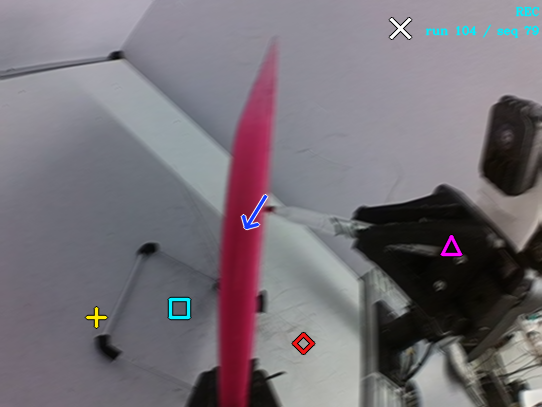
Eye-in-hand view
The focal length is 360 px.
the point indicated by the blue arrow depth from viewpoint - 5.8 centimeters.
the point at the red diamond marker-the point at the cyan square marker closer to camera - The point at the cyan square marker.
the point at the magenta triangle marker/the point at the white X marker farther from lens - The point at the white X marker.
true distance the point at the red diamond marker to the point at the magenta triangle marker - 34.9 centimeters.
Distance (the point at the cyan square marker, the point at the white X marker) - 59.2 centimeters.
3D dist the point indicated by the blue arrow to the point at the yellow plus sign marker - 29.4 centimeters.
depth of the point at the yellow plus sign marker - 28.9 centimeters.
